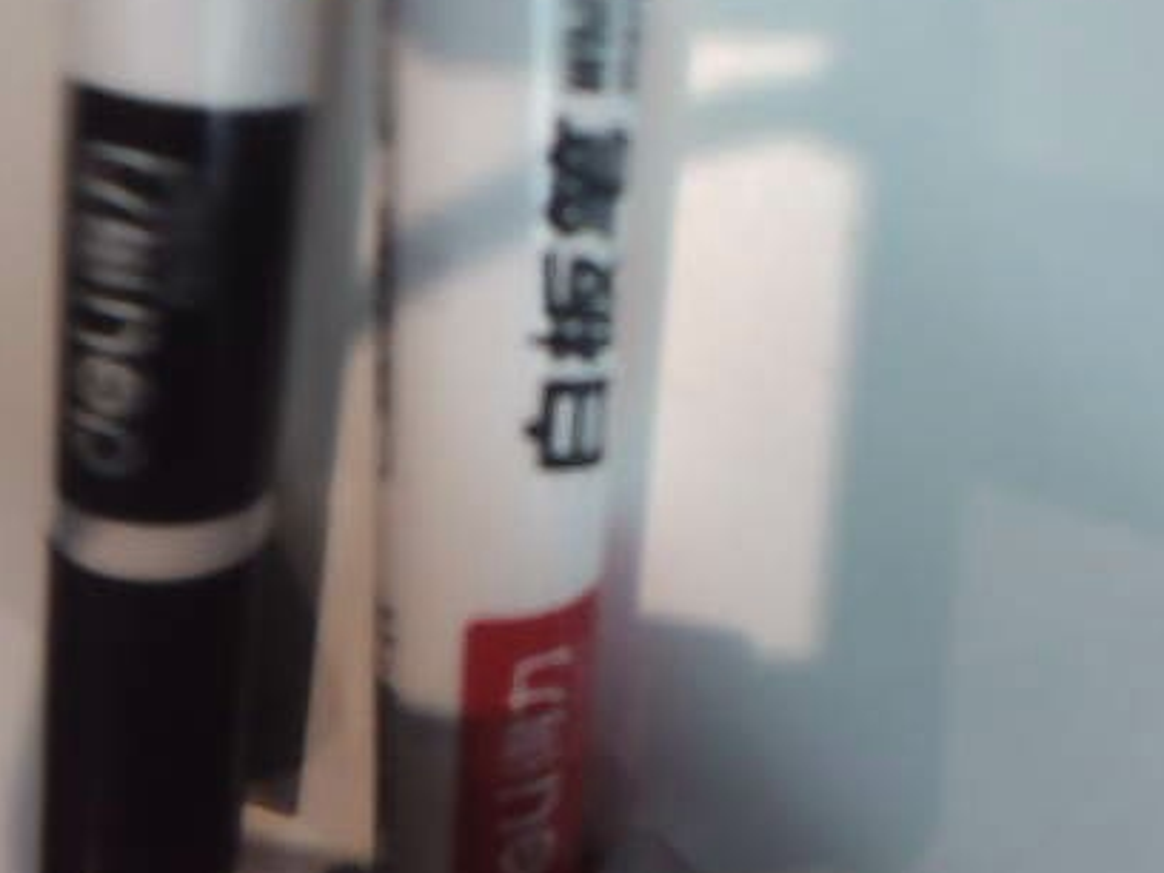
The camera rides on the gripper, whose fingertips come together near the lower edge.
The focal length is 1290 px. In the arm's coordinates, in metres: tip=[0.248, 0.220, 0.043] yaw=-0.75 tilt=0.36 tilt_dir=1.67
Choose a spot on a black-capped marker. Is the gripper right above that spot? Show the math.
Black-capped marker: at (178, 400)
Spot straight below the gripper: (477, 868)
Gap right in the picture: about -0.016 m
Gap up in the picture: about 0.037 m
Picture right, in the arm's axes = (cos(yaw), sin(yaw)) = (cos(-0.75), sin(-0.75)) = (0.732, -0.682)
Picture up, in the arm's axes = (-sin(yaw), cos(yaw)) = (0.682, 0.732)
Move = gap right * picture right + gap up * picture up = -0.016 * (0.732, -0.682) + 0.037 * (0.682, 0.732) = (0.014, 0.038) m
New position = tip + move = (0.248, 0.220) + (0.014, 0.038) = (0.262, 0.258) m
Length of the move = sqrt(0.014^2 + 0.038^2) = 0.040 m
Lined up (within 0.02 m)? 0.040 >= 0.02, so no
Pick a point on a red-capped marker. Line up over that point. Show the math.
Red-capped marker: at (512, 426)
Spot straight below the gripper: (477, 868)
Gap right in the picture: about 0.006 m
Gap up in the picture: about 0.038 m
Picture right, in the arm's axes = (cos(yaw), sin(yaw)) = (cos(-0.75), sin(-0.75)) = (0.732, -0.682)
Picture up, in the arm's axes = (-sin(yaw), cos(yaw)) = (0.682, 0.732)
Move = gap right * picture right + gap up * picture up = 0.006 * (0.732, -0.682) + 0.038 * (0.682, 0.732) = (0.030, 0.024) m
New position = tip + move = (0.248, 0.220) + (0.030, 0.024) = (0.278, 0.244) m
Length of the move = sqrt(0.030^2 + 0.024^2) = 0.038 m
Lined up before moving (within 0.02 m)? 0.038 >= 0.02, so no
